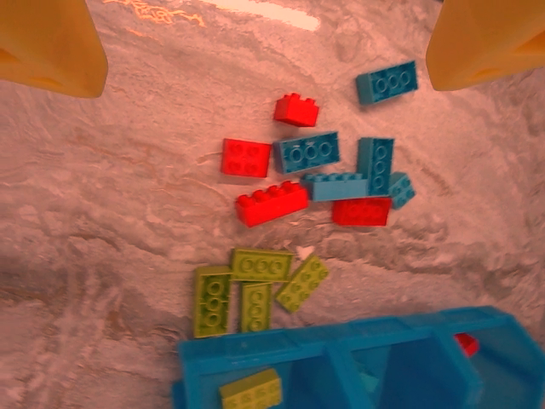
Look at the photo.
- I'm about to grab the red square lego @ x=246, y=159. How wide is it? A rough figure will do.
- 4 cm
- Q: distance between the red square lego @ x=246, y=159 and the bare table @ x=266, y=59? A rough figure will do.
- 10 cm
